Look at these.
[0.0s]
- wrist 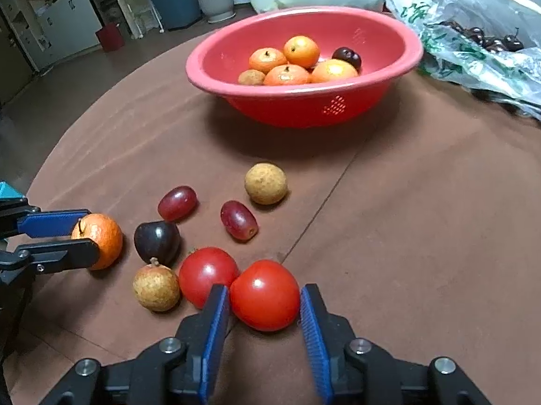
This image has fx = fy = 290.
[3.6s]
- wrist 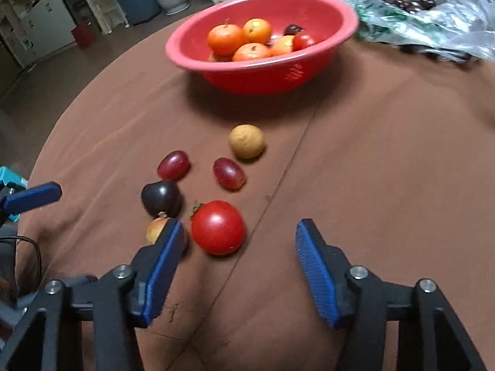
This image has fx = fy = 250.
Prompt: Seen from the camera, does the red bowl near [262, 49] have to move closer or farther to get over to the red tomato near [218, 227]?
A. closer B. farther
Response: A. closer

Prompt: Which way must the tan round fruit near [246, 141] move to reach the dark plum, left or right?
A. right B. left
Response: B. left

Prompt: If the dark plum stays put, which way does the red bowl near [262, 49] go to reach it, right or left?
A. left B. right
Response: A. left

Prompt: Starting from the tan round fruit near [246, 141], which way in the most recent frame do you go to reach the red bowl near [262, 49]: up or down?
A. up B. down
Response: A. up

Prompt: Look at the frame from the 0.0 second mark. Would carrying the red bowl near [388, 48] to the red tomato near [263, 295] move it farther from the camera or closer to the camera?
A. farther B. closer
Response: B. closer

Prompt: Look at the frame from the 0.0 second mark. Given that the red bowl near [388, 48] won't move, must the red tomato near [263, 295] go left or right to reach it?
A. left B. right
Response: B. right

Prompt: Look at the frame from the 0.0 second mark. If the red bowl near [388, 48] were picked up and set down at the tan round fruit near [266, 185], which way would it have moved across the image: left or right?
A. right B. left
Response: B. left

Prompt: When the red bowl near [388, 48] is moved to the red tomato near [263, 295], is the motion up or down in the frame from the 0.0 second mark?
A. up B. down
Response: B. down

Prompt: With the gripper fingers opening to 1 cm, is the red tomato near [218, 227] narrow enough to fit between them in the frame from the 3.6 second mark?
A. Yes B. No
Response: B. No

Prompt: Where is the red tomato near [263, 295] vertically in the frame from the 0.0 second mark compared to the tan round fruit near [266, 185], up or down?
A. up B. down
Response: B. down

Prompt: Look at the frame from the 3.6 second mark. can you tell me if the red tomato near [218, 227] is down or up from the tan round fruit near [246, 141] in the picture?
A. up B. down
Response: B. down

